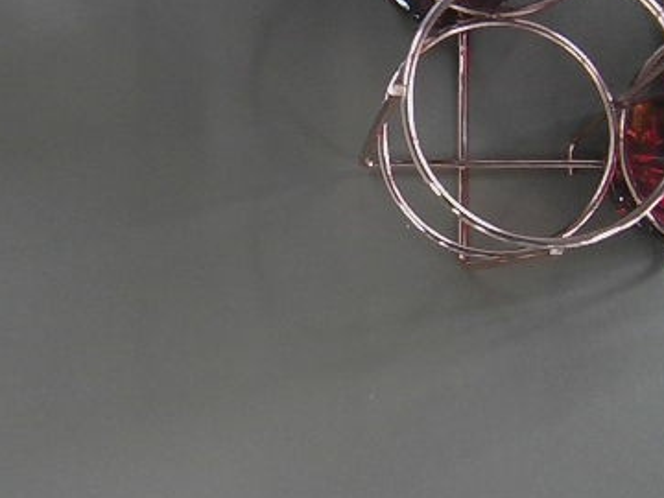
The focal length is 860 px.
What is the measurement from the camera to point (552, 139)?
378 mm

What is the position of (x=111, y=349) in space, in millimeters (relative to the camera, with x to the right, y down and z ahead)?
(-93, 43, 357)

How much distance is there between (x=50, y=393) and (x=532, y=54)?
25.2cm

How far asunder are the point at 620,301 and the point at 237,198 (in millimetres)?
169

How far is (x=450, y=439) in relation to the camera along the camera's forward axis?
36.3cm

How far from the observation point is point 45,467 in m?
0.35

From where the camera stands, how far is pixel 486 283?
370 millimetres

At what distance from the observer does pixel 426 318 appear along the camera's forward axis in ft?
1.21

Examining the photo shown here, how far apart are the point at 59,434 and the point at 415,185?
0.18m

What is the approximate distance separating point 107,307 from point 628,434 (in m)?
0.23

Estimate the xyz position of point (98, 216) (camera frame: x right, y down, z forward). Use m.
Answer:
(-0.100, -0.014, 0.362)

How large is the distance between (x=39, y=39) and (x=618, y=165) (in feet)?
0.80

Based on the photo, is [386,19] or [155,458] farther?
[386,19]

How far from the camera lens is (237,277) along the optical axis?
0.36m

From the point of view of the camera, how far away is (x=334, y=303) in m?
0.36

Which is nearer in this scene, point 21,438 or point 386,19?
point 21,438

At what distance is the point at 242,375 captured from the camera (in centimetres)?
36.0

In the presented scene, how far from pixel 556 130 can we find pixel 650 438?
5.38 inches

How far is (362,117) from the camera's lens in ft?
1.22

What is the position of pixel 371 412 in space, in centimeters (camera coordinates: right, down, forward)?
(1.7, 6.9, 36.2)
